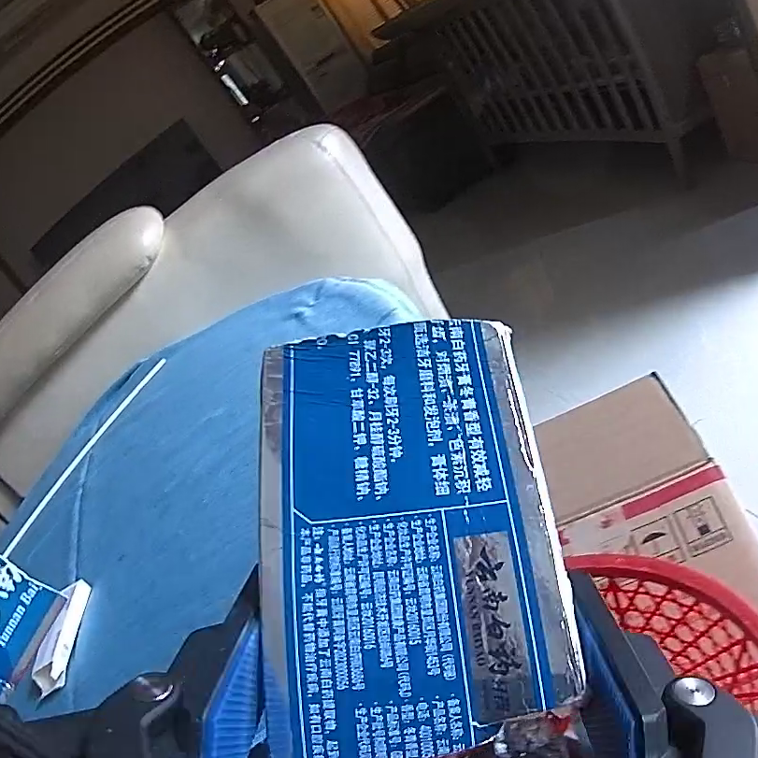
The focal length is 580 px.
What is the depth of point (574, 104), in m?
1.782
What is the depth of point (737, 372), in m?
1.036
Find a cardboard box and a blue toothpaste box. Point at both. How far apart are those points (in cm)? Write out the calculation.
Cardboard box: pixel (631, 476), depth: about 48.4 cm
Blue toothpaste box: pixel (418, 620), depth: about 9.6 cm
Offset across the image: about 19.1 cm
Depth offset = 48.4 - 9.6 = 38.8 cm
Distance = sqrt(offset across the image^2 + depth offset^2) = sqrt(19.1^2 + 38.8^2) = 43.2 cm
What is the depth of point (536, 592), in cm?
9.7
